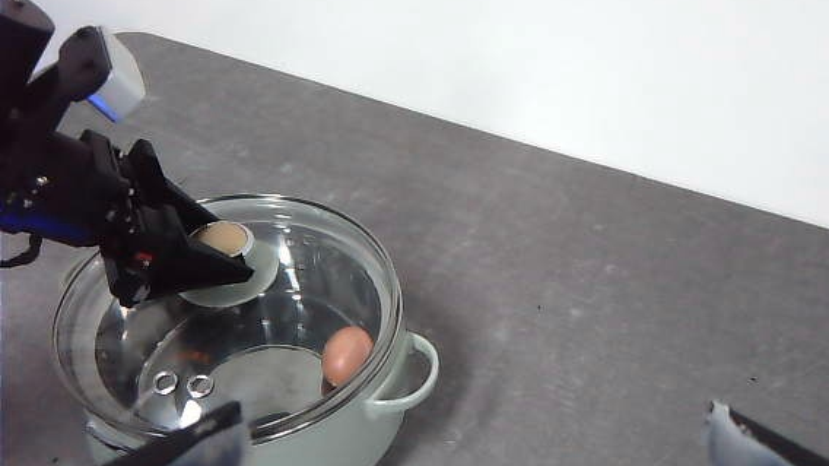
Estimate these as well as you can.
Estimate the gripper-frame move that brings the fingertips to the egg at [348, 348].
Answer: left: 10.6 cm, then down: 16.6 cm, then forward: 37.0 cm
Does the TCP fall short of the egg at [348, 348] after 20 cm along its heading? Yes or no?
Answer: yes
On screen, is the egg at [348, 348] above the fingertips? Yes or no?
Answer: yes
